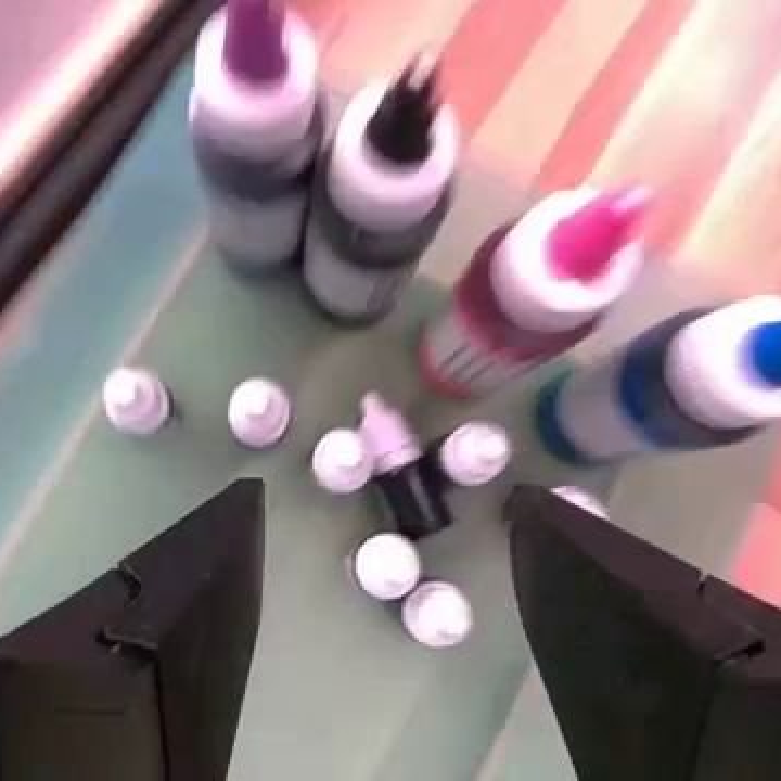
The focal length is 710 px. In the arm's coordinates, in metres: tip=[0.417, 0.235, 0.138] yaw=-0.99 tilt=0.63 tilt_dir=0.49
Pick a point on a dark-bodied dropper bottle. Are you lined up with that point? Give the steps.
Dark-bodied dropper bottle: at (382, 191)
Spot straight below the gripper: (352, 554)
Offset right in the picture ≈ 0.003 m
Offset up in the picture ≈ 0.077 m
Picture right, in the arm's axes = (cos(yaw), sin(yaw)) = (cos(-0.99), sin(-0.99)) = (0.549, -0.836)
Picture up, in the arm's axes = (-sin(yaw), cos(yaw)) = (0.836, 0.549)
Move = offset right × picture right + offset up × picture up = 0.003 × (0.549, -0.836) + 0.077 × (0.836, 0.549) = (0.066, 0.040) m
Target = tip + move = (0.417, 0.235) + (0.066, 0.040) = (0.483, 0.275) m
Length of the move = √(0.066² + 0.040²) = 0.077 m
Lined up (within 0.02 m)? 0.077 ≥ 0.02, so no
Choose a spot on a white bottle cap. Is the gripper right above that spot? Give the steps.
White bottle cap: at (434, 610)
Spot straight below the gripper: (352, 554)
Offset right in the picture ≈ 0.022 m
Offset up in the picture ≈ -0.016 m
Picture right, in the arm's axes = (cos(yaw), sin(yaw)) = (cos(-0.99), sin(-0.99)) = (0.549, -0.836)
Picture up, in the arm's axes = (-sin(yaw), cos(yaw)) = (0.836, 0.549)
Move = offset right × picture right + offset up × picture up = 0.022 × (0.549, -0.836) + (-0.016) × (0.836, 0.549) = (-0.001, -0.027) m
Target = tip + move = (0.417, 0.235) + (-0.001, -0.027) = (0.416, 0.208) m
Length of the move = √((-0.001)² + (-0.027)²) = 0.027 m
Lined up (within 0.02 m)? 0.027 ≥ 0.02, so no
